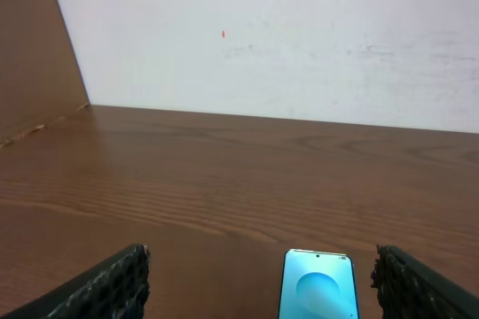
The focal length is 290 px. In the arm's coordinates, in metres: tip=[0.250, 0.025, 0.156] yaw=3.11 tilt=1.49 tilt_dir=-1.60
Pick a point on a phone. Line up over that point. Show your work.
Phone: pixel (318, 297)
Where the gripper would land: below the picture
Gap right in the picture ≈ 0.054 m
Gap up in the picture ≈ 0.094 m
Picture right, in the arm's axes = (cos(yaw), sin(yaw)) = (cos(3.11), sin(3.11)) = (-1.000, 0.032)
Picture up, in the arm's axes = (-sin(yaw), cos(yaw)) = (-0.032, -1.000)
Move = gap right × picture right + gap up × picture up = 0.054 × (-1.000, 0.032) + 0.094 × (-0.032, -1.000) = (-0.057, -0.092) m
Target = tip + move = (0.250, 0.025) + (-0.057, -0.092) = (0.193, -0.067) m
Distance to move = √((-0.057)² + (-0.092)²) = 0.108 m
Lined up before moving (within 0.02 m)? 0.108 ≥ 0.02, so no
